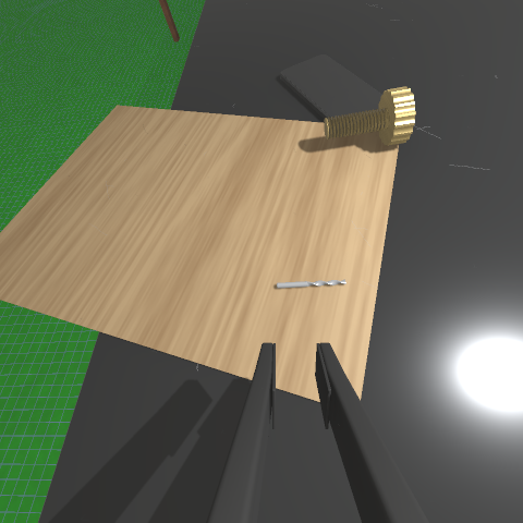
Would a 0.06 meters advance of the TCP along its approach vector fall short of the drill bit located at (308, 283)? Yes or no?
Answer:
Yes.
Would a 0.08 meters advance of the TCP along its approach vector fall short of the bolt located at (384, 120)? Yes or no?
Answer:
Yes.
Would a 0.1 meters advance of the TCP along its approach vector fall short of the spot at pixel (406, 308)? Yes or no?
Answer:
No.
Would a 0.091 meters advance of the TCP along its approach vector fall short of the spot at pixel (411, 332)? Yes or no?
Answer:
No.
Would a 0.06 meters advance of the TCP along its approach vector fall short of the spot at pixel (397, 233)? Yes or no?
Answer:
Yes.
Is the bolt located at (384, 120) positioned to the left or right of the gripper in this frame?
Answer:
right
